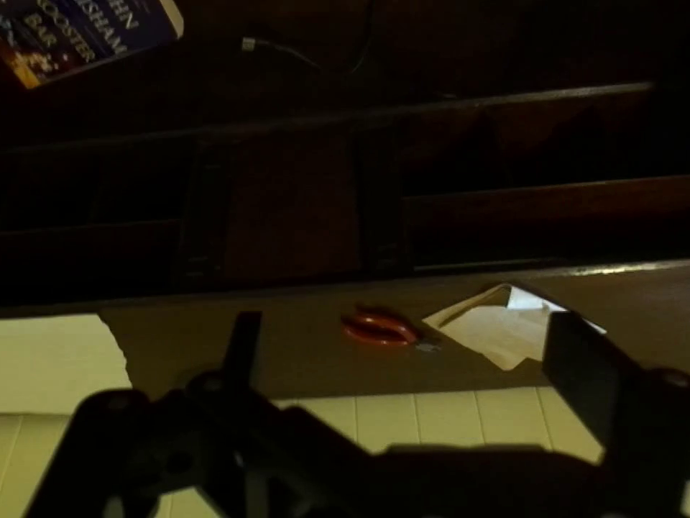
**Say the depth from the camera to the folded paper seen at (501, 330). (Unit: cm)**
58.0

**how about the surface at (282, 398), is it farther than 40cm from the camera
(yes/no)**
Yes.

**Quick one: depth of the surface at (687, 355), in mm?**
649

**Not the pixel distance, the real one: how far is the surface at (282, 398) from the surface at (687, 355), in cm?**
50.1

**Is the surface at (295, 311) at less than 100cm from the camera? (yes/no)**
Yes.

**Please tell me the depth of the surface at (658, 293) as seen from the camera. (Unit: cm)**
52.9

